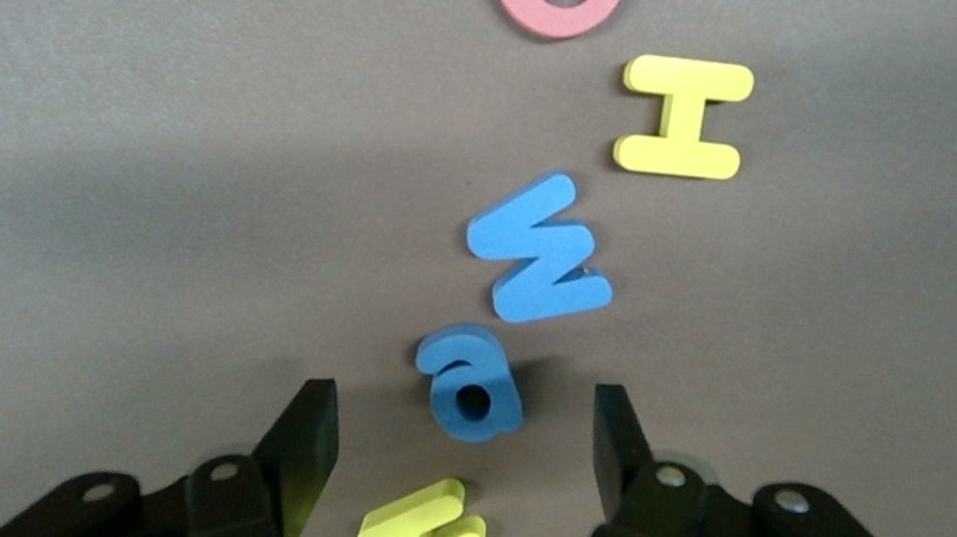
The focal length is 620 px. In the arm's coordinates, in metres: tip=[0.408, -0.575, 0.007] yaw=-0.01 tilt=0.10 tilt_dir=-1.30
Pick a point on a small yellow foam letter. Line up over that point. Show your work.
Small yellow foam letter: at (688, 82)
Spot straight below the gripper: (465, 408)
Gap right in the picture ≈ 0.059 m
Gap up in the picture ≈ 0.089 m
Picture right, in the arm's axes = (cos(yaw), sin(yaw)) = (cos(-0.01), sin(-0.01)) = (1.000, -0.010)
Picture up, in the arm's axes = (-sin(yaw), cos(yaw)) = (0.010, 1.000)
Move = gap right × picture right + gap up × picture up = 0.059 × (1.000, -0.010) + 0.089 × (0.010, 1.000) = (0.060, 0.088) m
New position = tip + move = (0.408, -0.575) + (0.060, 0.088) = (0.468, -0.487) m
Distance to move = √(0.060² + 0.088²) = 0.107 m
Lined up before the move (within 0.02 m)? 0.107 ≥ 0.02, so no
